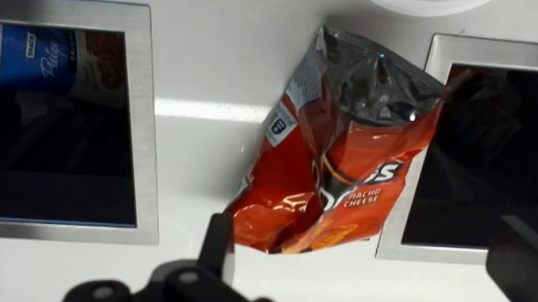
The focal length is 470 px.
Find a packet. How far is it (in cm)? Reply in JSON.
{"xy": [352, 118], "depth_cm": 23.9}
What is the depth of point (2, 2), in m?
0.295
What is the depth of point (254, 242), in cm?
33.4
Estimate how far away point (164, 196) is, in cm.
37.0
